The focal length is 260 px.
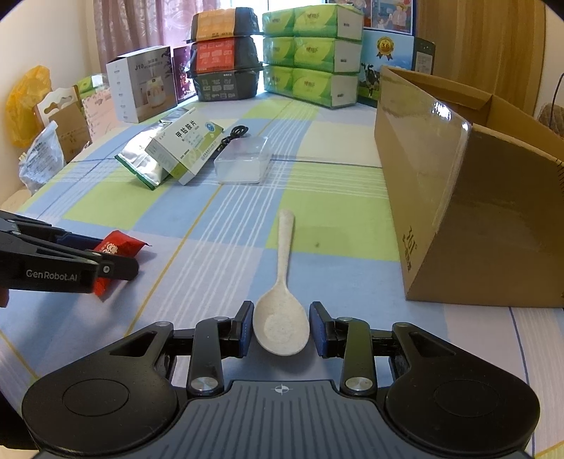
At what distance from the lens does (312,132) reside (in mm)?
424

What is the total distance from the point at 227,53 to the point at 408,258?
0.627 metres

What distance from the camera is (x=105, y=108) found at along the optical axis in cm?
100.8

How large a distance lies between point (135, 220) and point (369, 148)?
0.342 metres

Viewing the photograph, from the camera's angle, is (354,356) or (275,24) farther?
(275,24)

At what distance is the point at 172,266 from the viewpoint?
20.8 centimetres

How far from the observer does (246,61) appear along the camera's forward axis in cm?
54.4

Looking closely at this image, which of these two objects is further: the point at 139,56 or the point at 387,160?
the point at 139,56

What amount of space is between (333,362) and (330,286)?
0.206 ft

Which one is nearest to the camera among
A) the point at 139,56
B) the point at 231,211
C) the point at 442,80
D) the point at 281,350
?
the point at 281,350

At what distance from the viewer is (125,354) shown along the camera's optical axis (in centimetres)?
6.9

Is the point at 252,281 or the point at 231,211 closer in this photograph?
the point at 252,281

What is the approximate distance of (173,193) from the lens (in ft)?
0.972

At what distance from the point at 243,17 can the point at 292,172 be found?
1.624 ft

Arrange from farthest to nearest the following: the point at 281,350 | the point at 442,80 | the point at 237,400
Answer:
the point at 442,80 > the point at 281,350 > the point at 237,400

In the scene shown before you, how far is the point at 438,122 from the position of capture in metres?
0.124

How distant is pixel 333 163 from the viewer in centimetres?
33.7

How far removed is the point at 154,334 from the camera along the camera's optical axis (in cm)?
8.0

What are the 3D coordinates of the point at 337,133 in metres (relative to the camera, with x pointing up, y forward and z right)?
(0.190, 0.421, 0.097)

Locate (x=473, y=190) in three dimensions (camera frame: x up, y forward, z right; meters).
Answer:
(0.028, 0.109, 0.100)

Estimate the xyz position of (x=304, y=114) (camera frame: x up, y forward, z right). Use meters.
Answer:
(0.270, 0.504, 0.050)

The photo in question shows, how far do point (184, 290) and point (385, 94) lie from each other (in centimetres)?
32.8

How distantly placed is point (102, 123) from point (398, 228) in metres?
1.401
